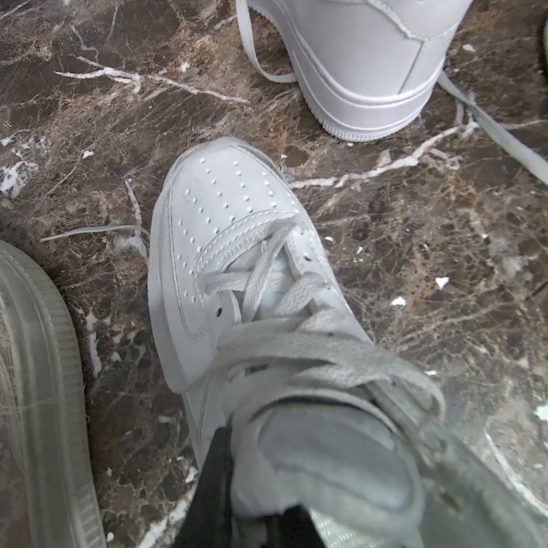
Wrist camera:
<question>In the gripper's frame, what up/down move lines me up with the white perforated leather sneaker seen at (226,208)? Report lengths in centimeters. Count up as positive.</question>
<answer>4.4</answer>
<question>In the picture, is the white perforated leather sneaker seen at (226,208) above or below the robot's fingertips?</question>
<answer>above</answer>
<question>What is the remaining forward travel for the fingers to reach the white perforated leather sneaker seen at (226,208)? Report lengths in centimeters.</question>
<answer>8.0</answer>
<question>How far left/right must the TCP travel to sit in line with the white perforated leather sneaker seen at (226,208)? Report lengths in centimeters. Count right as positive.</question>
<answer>-0.7</answer>
